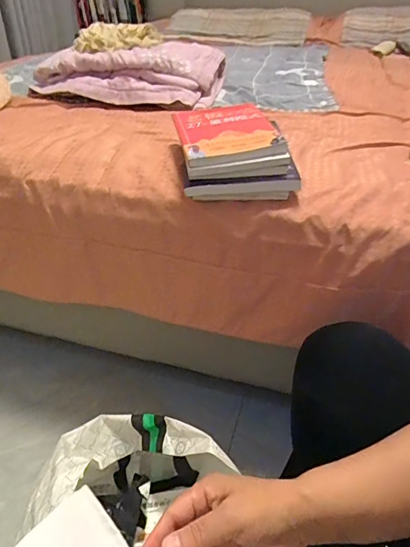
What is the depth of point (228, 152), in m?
0.616
